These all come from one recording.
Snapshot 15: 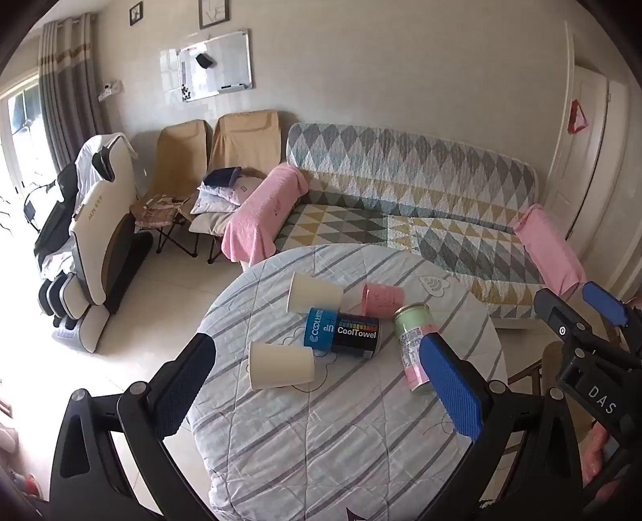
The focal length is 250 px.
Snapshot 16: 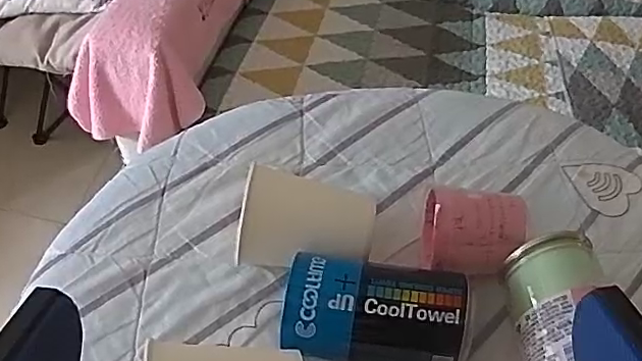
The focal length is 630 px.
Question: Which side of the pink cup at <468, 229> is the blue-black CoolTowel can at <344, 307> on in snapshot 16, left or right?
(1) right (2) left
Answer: (2) left

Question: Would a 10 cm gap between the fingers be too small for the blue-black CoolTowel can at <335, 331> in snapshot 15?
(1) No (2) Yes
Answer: (1) No

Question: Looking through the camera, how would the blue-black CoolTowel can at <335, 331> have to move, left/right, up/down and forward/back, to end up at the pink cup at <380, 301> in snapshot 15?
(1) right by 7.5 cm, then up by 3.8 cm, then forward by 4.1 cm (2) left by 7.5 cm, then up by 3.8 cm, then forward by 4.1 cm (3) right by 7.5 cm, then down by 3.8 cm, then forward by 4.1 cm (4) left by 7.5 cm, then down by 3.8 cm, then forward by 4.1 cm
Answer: (1) right by 7.5 cm, then up by 3.8 cm, then forward by 4.1 cm

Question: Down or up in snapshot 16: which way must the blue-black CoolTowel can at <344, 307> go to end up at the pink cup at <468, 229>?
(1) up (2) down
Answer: (1) up

